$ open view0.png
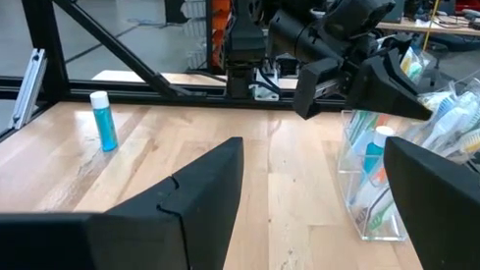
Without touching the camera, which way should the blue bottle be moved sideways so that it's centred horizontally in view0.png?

Right.

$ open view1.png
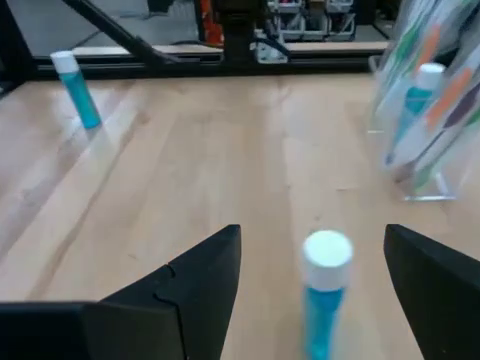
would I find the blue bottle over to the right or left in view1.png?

Right.

